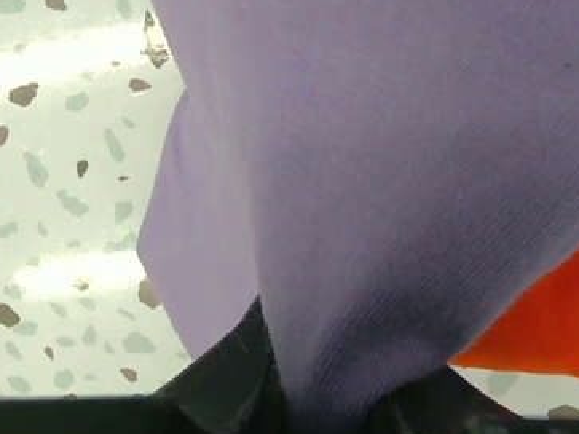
> Looking at this photo, what's the depth of the spot at (324,78) (mm)? Answer in a sentence.
The range from the camera to the spot at (324,78) is 94 millimeters.
> Nearer to camera: the spot at (543,152), or the spot at (10,101)? Answer in a sentence.
In the depth comparison of the spot at (543,152) and the spot at (10,101), the closer one is the spot at (543,152).
> What's the distance to the spot at (560,203) from the camera position (mm)? Answer in a sentence.
The estimated depth of the spot at (560,203) from the camera is 78 millimeters.
> Say how far the spot at (324,78) is from the spot at (123,98). [mm] Answer in a sentence.
From the spot at (324,78) to the spot at (123,98) it is 250 millimeters.
> I want to know how far the spot at (310,268) is from the camera. [mm] Answer in a sentence.
The spot at (310,268) sits 93 millimeters from the camera.
